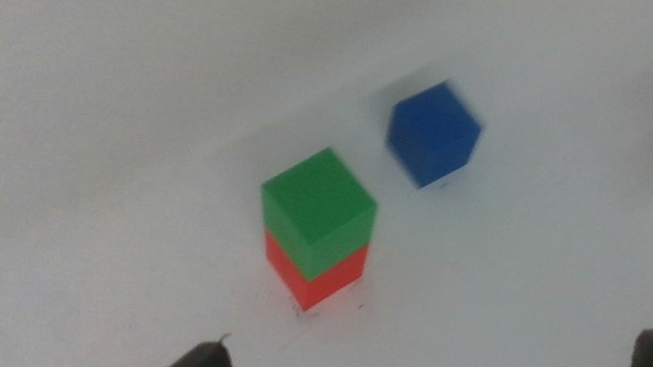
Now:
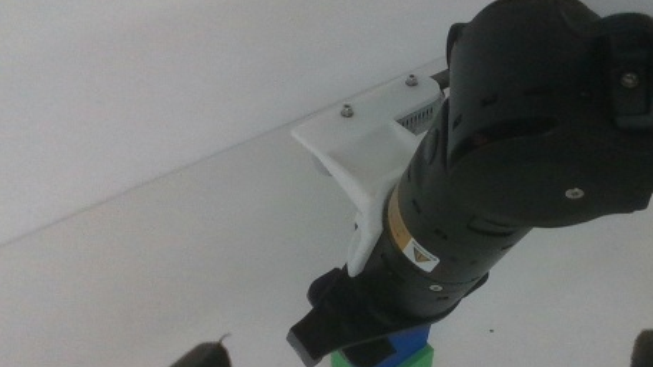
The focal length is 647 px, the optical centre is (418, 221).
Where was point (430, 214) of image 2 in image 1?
moved
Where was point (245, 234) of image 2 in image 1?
[169, 56]
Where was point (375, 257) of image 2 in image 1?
moved
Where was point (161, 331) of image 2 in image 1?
[69, 162]
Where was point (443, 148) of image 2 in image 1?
moved
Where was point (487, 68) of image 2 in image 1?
moved
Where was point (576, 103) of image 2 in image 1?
moved
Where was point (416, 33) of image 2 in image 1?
out of view
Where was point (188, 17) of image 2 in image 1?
out of view
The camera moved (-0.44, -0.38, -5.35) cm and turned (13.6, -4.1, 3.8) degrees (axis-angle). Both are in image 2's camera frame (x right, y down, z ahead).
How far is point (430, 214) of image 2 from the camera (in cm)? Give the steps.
Same point in image 1: it moved, so can't triangulate
Depth by eye ≈ 25.3 cm
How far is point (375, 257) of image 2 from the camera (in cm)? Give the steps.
Same point in image 1: it moved, so can't triangulate
Depth by eye ≈ 31.0 cm
